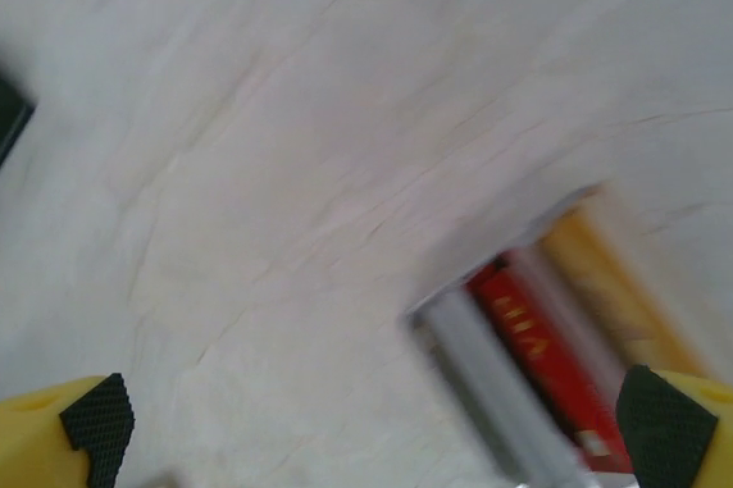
Measured left/right from the fingertips, the red card at (542, 366) sits seven centimetres to the right.
To bring the tool in line with the gold-orange card at (610, 292), nudge it right.
For the fingertips to be even with the red card at (542, 366), the arm must advance nine centimetres.
Only counting the approach direction, the gold-orange card at (610, 292) is forward of the fingertip plane by ten centimetres.
